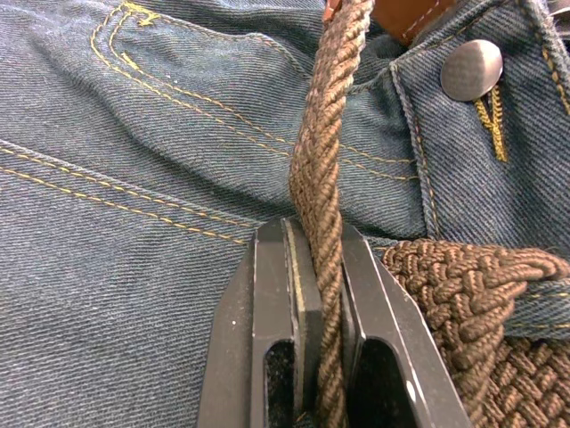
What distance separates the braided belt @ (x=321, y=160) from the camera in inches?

approximately 2.7 in

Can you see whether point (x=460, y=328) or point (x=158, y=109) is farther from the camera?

point (x=158, y=109)

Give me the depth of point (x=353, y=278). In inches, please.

approximately 2.5 in

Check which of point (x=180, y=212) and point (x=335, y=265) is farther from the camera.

point (x=180, y=212)

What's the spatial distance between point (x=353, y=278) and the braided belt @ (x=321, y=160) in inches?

approximately 0.9 in

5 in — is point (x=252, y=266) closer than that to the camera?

yes

